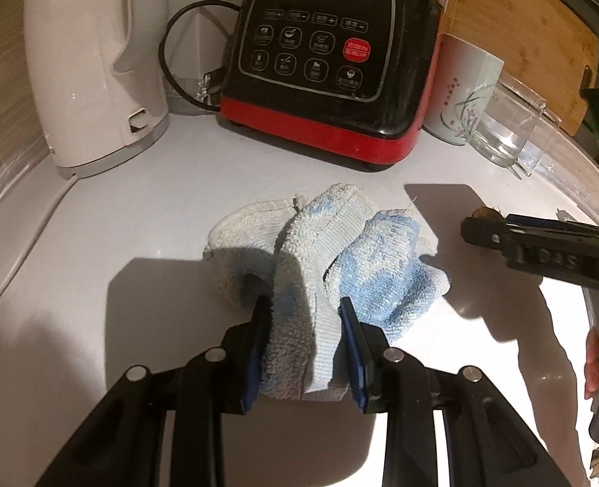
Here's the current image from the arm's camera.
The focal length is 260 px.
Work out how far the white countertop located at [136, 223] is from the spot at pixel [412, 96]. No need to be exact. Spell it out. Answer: Twenty-two centimetres
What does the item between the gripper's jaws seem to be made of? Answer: Terry cloth fabric
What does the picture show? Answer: A gripper holds a blue and white cloth over a pale counter, with a white kettle, a black and red appliance and cups behind it, and another black device at the right.
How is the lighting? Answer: Bright, warm light falls on the counter and casts strong dark shadows.
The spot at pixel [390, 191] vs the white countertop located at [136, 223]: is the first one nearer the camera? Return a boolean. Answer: False
